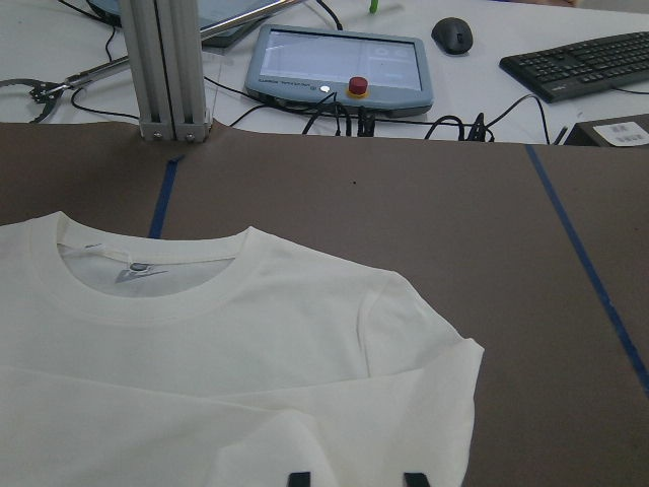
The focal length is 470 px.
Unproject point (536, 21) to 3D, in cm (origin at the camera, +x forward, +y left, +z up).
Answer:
(102.9, -46.4, 49.1)

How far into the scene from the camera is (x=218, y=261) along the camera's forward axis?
0.40 metres

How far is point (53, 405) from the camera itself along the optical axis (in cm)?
31.1

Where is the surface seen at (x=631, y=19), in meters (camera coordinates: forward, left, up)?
(1.095, -0.717, 0.530)

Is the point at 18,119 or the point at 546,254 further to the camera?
the point at 18,119

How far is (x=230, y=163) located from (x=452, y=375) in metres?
0.30

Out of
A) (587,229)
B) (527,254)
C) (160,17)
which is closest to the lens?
(160,17)

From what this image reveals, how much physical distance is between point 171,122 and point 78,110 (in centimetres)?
30.9

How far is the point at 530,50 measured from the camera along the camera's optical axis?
933 millimetres

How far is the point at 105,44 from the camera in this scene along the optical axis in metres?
0.82

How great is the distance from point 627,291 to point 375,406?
266mm

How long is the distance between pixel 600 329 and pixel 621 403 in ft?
0.21

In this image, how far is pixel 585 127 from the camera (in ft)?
2.18

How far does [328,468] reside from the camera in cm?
30.0

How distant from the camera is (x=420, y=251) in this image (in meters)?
0.43

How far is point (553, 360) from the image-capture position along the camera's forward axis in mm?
373

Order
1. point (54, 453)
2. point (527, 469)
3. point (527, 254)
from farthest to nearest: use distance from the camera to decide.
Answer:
1. point (527, 254)
2. point (527, 469)
3. point (54, 453)

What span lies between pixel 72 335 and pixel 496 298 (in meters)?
0.34

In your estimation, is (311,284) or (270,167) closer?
(311,284)

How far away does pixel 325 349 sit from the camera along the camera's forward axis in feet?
1.18

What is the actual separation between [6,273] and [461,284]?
0.38 meters

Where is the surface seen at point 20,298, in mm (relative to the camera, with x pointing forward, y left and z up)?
(360, 233, -40)

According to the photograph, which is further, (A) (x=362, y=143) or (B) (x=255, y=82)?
(B) (x=255, y=82)
